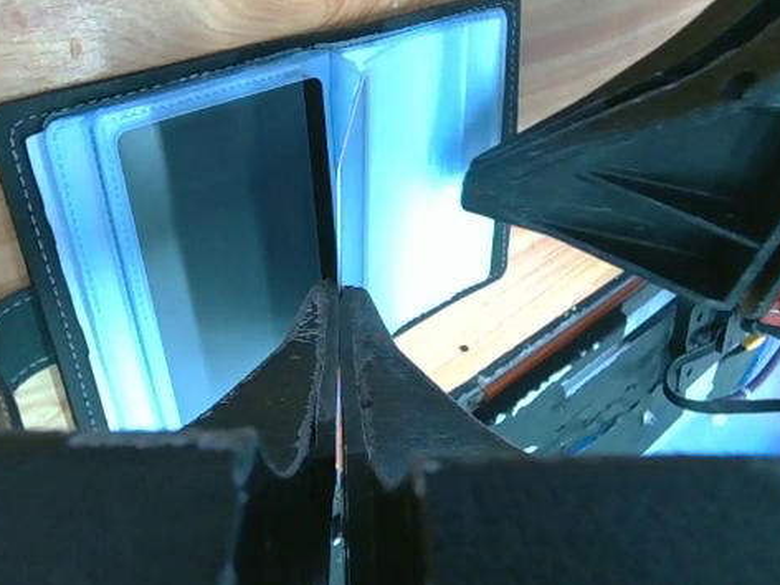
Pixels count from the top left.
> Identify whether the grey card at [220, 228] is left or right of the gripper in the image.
left
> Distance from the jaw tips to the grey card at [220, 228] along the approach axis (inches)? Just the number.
1.2
